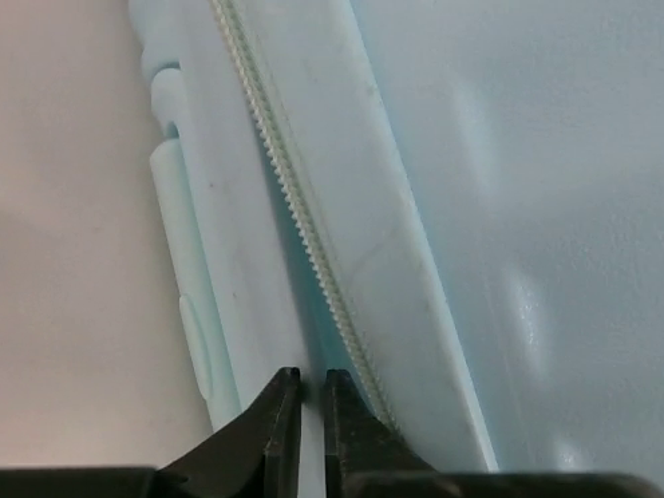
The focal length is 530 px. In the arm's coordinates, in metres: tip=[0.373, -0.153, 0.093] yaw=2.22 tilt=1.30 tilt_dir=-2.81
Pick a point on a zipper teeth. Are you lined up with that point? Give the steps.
Zipper teeth: pixel (289, 173)
Going straight down, the gripper lands at: (153, 401)
Error right in the picture ≈ -0.039 m (measured parallel to the ground, though from here the point appears right of the landing spot)
Error up in the picture ≈ 0.036 m
Picture right, in the arm's axes = (cos(yaw), sin(yaw)) = (cos(2.22), sin(2.22)) = (-0.605, 0.797)
Picture up, in the arm's axes = (-sin(yaw), cos(yaw)) = (-0.797, -0.605)
Move = error right × picture right + error up × picture up = -0.039 × (-0.605, 0.797) + 0.036 × (-0.797, -0.605) = (-0.005, -0.053) m
New position = tip + move = (0.373, -0.153) + (-0.005, -0.053) = (0.368, -0.206) m
Distance to move = √((-0.005)² + (-0.053)²) = 0.053 m
Lined up (within 0.02 m)? 0.053 ≥ 0.02, so no
